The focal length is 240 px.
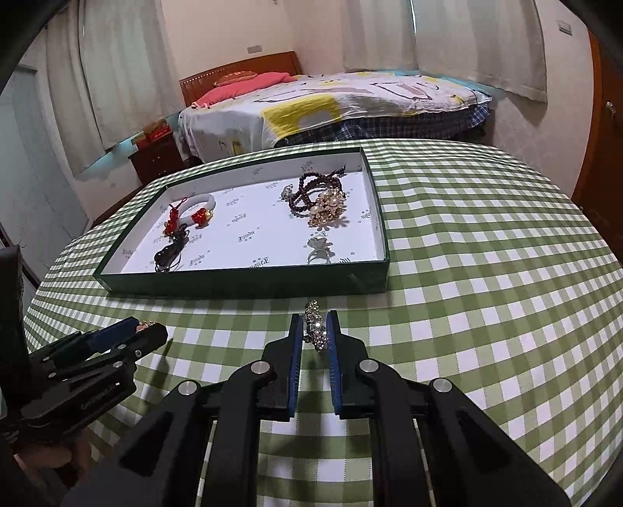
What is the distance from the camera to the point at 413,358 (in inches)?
5.23

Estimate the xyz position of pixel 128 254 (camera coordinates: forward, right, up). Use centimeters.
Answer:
(26.4, -26.4, 0.9)

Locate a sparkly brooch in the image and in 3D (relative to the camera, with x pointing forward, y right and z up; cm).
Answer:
(314, 325), at (12.7, 0.0, -3.5)

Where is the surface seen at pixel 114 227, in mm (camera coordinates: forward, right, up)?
(368, -421, 72)

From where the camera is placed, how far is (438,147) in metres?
0.388

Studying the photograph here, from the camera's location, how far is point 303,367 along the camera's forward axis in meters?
0.142

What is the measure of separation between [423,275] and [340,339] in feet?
0.371

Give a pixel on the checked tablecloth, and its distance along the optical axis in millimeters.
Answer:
(486, 273), 163 millimeters

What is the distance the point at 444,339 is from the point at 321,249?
0.123m

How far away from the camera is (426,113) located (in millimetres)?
730

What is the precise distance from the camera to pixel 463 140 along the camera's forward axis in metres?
1.003

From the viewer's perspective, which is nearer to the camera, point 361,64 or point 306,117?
point 306,117

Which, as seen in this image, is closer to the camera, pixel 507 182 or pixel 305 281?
pixel 305 281

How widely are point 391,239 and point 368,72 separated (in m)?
1.909

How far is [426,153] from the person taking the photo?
35.8 cm

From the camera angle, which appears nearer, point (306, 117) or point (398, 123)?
point (306, 117)

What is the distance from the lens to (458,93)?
849mm

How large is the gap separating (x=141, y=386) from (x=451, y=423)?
21.0cm

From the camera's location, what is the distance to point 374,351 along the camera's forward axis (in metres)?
0.142
